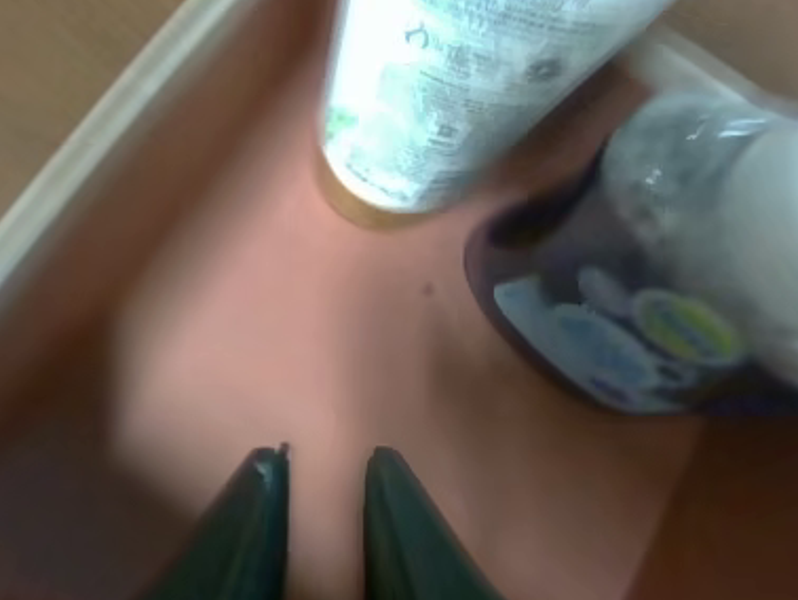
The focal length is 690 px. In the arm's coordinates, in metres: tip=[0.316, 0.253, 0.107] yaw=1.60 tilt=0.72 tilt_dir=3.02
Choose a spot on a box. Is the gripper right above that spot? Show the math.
Box: at (178, 322)
Going straight down, the gripper lands at: (268, 473)
Gap right in the image ~ -0.030 m
Gap up in the image ~ 0.045 m
Image right, in the arm's axes = (cos(yaw), sin(yaw)) = (cos(1.60), sin(1.60)) = (-0.029, 1.000)
Image up, in the arm's axes = (-sin(yaw), cos(yaw)) = (-1.000, -0.029)
Move = gap right * image right + gap up * image up = -0.030 * (-0.029, 1.000) + 0.045 * (-1.000, -0.029) = (-0.044, -0.031) m
New position = tip + move = (0.316, 0.253) + (-0.044, -0.031) = (0.272, 0.222) m
Length of the move = sqrt((-0.044)**2 + (-0.031)**2) = 0.054 m
Lined up (within 0.02 m)? 0.054 >= 0.02, so no
